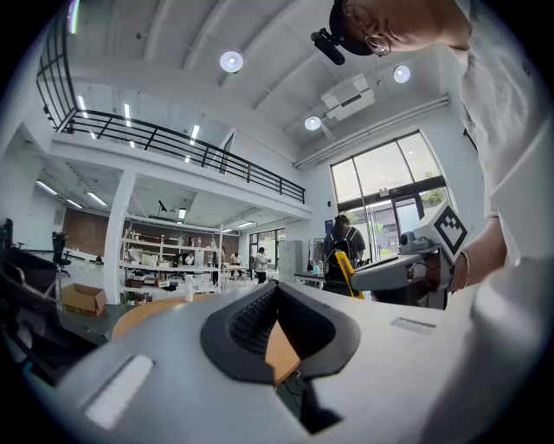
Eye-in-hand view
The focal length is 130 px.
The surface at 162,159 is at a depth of 185.6 cm.
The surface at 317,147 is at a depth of 488.7 cm.
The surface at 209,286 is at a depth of 245.6 cm.
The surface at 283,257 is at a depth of 510.4 cm.
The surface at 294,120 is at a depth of 421.8 cm.
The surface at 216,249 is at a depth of 254.1 cm.
